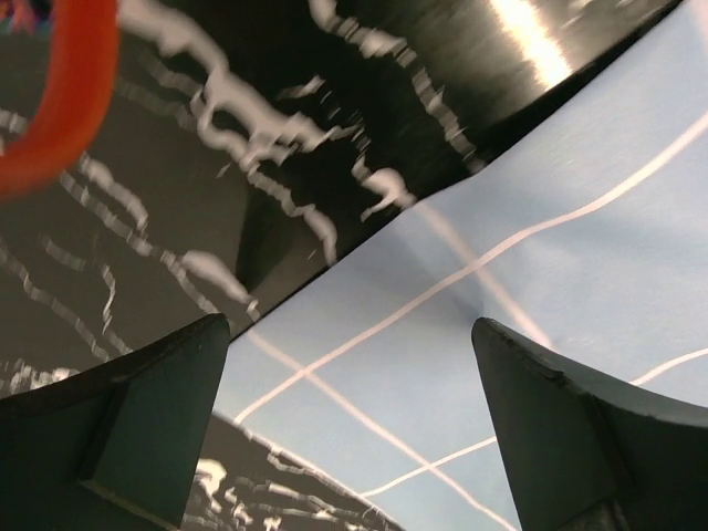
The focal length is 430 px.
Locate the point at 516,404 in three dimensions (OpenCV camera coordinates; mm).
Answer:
(42, 35, 112)

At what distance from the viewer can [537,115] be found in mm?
115

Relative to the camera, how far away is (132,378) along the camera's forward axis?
0.086m

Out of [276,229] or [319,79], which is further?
[276,229]

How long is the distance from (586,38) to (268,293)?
0.121 meters

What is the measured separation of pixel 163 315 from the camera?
0.167 meters

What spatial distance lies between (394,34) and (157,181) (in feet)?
0.274

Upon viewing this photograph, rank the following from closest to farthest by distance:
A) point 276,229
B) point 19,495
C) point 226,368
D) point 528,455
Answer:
point 19,495
point 528,455
point 276,229
point 226,368

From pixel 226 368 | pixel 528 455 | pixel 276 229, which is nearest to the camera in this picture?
pixel 528 455

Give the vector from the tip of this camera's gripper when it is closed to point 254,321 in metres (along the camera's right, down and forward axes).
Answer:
(-0.036, 0.000, 0.015)

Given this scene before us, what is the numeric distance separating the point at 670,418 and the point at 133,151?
0.145m

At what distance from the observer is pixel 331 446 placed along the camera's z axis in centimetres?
20.4

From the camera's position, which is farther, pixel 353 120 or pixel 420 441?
pixel 420 441

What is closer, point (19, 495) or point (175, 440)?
point (19, 495)

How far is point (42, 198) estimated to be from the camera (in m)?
0.142

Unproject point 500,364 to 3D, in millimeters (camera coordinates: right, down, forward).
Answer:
(42, 27, 124)

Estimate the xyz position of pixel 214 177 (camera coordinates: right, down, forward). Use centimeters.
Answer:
(-4.4, -2.8, 13.3)

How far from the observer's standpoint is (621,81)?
10.8 centimetres

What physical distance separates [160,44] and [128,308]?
0.323 ft

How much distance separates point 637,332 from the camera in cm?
15.1

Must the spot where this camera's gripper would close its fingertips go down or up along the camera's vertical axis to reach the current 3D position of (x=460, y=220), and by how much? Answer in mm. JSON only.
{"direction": "up", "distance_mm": 34}

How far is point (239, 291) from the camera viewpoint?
6.18 inches

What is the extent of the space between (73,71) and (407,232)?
0.309 feet

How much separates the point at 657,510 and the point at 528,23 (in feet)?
0.340

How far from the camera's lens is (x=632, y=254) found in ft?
0.441

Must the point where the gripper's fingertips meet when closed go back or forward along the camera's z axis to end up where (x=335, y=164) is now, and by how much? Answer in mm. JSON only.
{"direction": "back", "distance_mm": 22}

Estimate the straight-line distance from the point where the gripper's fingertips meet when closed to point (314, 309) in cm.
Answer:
1.6
